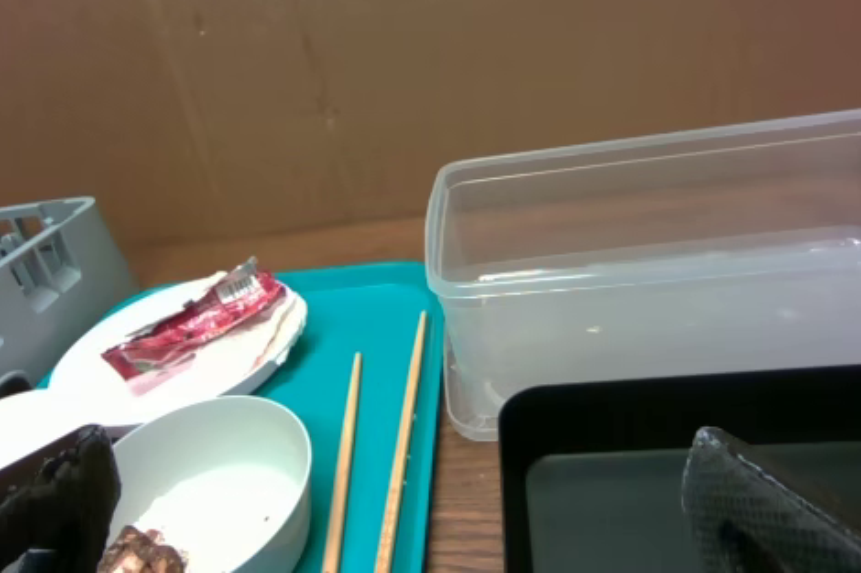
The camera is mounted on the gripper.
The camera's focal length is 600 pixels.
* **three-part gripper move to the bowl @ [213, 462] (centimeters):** left by 10.4 / down by 17.8 / forward by 17.7
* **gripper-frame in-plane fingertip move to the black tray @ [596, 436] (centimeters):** right by 10.2 / down by 15.0
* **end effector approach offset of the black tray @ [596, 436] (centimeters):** 16.7
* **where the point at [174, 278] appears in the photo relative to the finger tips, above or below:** above
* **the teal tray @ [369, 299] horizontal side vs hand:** left
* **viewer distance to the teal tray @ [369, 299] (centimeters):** 49.6
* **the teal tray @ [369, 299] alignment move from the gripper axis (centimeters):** left by 2.6 / down by 17.9
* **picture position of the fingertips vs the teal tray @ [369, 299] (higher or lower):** lower
